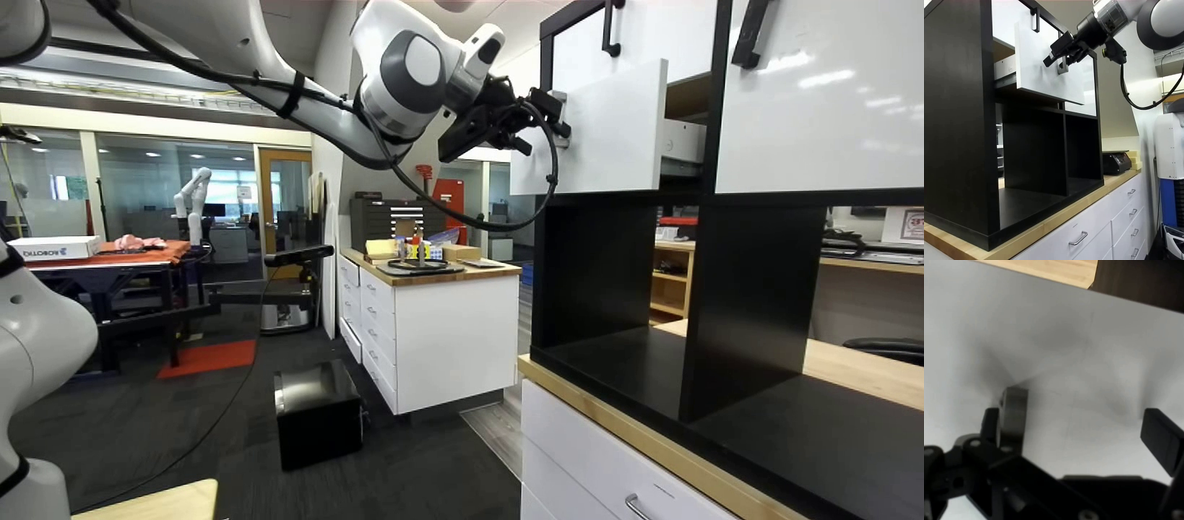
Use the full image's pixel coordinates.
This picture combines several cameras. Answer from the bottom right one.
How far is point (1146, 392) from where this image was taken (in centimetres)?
18.3

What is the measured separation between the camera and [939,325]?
156 mm

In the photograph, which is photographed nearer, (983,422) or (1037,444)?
(983,422)

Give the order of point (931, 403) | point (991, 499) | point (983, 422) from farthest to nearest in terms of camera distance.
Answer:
1. point (931, 403)
2. point (983, 422)
3. point (991, 499)

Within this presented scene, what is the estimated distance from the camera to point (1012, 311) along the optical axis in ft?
0.528

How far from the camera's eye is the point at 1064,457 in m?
0.183

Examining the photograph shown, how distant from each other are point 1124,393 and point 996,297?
0.337ft

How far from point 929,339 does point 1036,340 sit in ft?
0.217

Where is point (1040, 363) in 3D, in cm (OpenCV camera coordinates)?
(-0.9, -1.7, 16.9)

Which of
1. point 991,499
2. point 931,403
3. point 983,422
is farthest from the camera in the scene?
point 931,403

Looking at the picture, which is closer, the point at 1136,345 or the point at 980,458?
the point at 980,458

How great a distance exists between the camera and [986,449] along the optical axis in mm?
107

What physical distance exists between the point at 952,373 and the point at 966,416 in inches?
1.17

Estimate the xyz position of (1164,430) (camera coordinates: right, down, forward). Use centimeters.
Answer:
(5.6, 2.1, 14.4)

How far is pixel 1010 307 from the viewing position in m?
0.160

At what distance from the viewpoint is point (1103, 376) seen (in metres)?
0.177

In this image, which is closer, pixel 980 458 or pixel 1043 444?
pixel 980 458

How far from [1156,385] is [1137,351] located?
0.087 ft

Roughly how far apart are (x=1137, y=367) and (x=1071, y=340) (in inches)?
1.84

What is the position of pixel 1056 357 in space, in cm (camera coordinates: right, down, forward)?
(0.1, -2.1, 17.0)

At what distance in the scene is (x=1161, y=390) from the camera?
185 mm

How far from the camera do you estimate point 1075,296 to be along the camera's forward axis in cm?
16.5

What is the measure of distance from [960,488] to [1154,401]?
13.5cm
